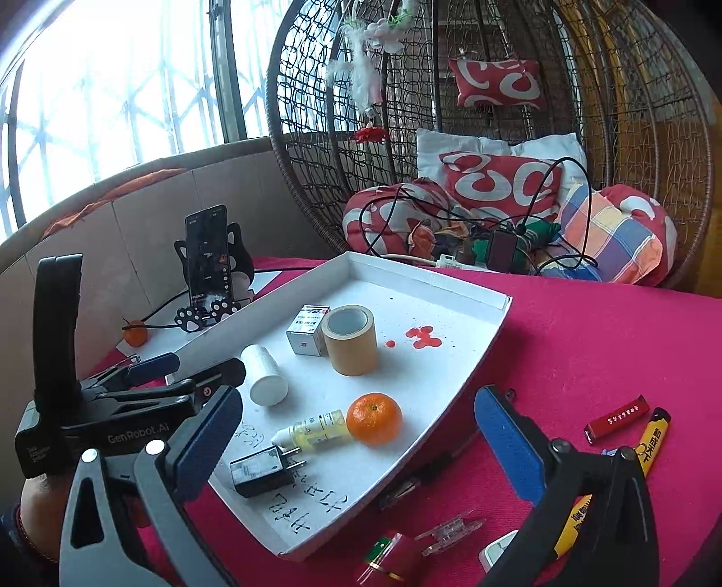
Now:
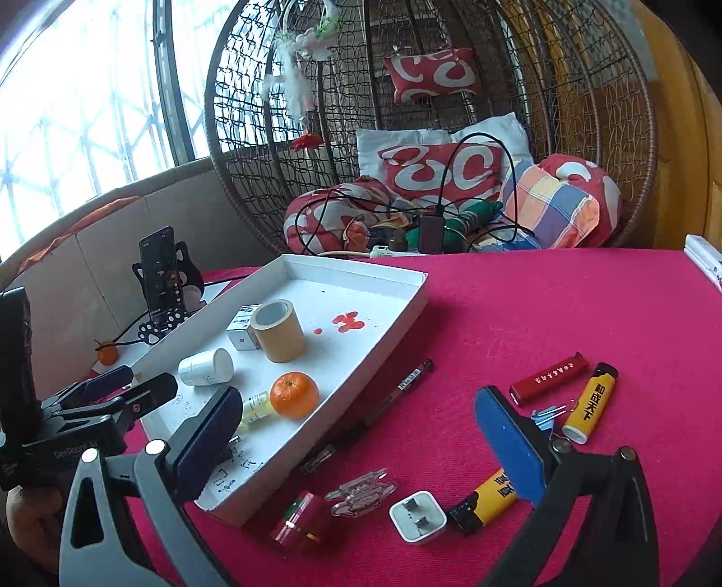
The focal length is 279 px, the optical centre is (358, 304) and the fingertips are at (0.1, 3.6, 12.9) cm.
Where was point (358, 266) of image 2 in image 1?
[433, 277]
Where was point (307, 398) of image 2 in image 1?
[393, 426]
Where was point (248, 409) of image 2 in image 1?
[318, 429]
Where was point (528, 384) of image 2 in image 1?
[602, 424]
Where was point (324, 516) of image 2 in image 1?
[411, 556]
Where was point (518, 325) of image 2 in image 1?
[591, 361]
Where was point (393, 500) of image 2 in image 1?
[487, 539]
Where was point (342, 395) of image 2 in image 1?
[435, 427]
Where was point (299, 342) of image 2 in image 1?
[373, 356]
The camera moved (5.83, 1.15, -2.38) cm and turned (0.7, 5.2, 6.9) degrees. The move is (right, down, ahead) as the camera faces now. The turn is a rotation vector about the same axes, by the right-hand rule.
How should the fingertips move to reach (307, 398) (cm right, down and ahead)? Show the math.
Match in image 1: (393, 426)
Lens distortion: too large to triangulate
Estimated depth: about 20.8 cm
Right of the camera: about -4.0 cm
Down from the camera: about 7.4 cm
Offset = (right, down, depth) - fingertips = (-4.0, 7.4, 20.8) - (0.1, 3.6, 12.9) = (-4.1, 3.8, 7.9) cm
Between the fingers? no
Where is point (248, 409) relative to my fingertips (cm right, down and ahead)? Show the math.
Match in image 1: (318, 429)
Lens distortion: too large to triangulate
Estimated depth: about 21.2 cm
Right of the camera: about -9.4 cm
Down from the camera: about 8.9 cm
Offset = (right, down, depth) - fingertips = (-9.4, 8.9, 21.2) - (0.1, 3.6, 12.9) = (-9.5, 5.3, 8.3) cm
Between the fingers? no
